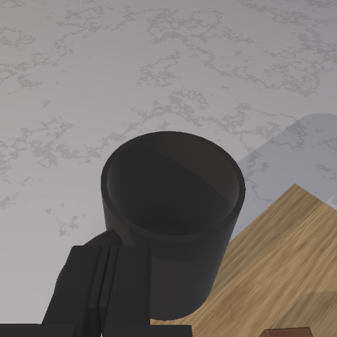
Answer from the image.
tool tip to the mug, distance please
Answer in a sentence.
From the end effector fingertips to the mug it is 11 centimeters.
